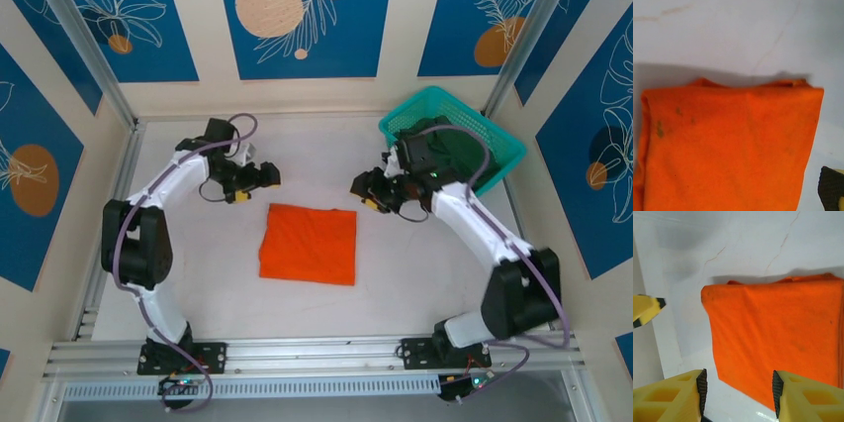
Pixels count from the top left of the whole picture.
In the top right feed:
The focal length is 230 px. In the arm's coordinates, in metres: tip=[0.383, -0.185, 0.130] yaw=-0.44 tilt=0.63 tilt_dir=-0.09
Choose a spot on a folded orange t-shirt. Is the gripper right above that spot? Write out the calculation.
Folded orange t-shirt: at (728, 154)
Spot straight below the gripper: (639, 119)
Offset right in the image ≈ 0.081 m
Offset up in the image ≈ -0.052 m
Image right, in the arm's axes = (cos(yaw), sin(yaw)) = (cos(-0.44), sin(-0.44)) = (0.905, -0.426)
Image up, in the arm's axes = (-sin(yaw), cos(yaw)) = (0.426, 0.905)
Move = offset right × image right + offset up × image up = 0.081 × (0.905, -0.426) + (-0.052) × (0.426, 0.905) = (0.051, -0.082) m
Target = tip + move = (0.383, -0.185) + (0.051, -0.082) = (0.434, -0.267) m
Length of the move = √(0.051² + (-0.082)²) = 0.097 m
Lined up (within 0.02 m)? 0.097 ≥ 0.02, so no
